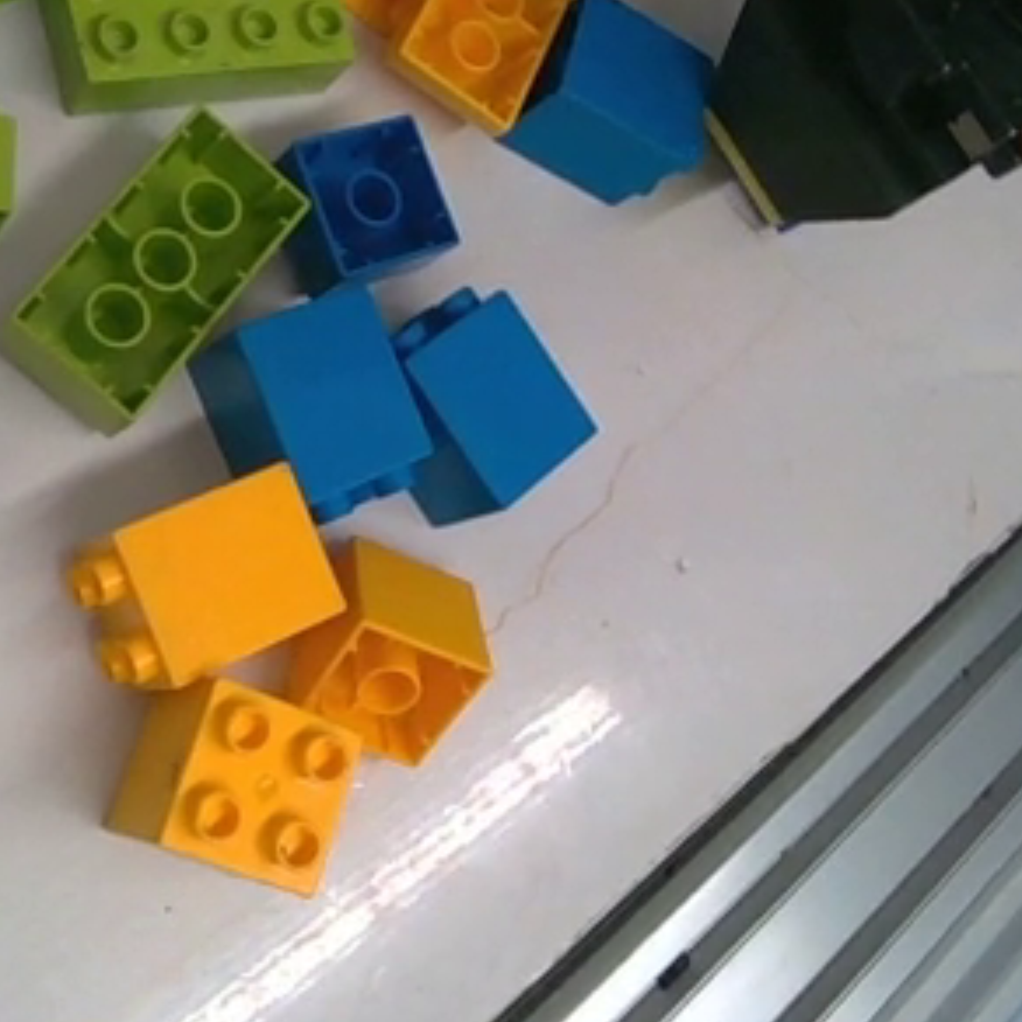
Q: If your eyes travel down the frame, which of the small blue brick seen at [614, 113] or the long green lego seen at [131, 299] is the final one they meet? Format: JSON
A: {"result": "the long green lego"}
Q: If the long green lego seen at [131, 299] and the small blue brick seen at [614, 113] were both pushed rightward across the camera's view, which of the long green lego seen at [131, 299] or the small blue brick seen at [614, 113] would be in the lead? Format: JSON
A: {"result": "the small blue brick"}
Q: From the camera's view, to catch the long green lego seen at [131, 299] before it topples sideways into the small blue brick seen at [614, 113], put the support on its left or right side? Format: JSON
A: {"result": "right"}
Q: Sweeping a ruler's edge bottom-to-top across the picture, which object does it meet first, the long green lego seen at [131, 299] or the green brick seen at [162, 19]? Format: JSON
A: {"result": "the long green lego"}
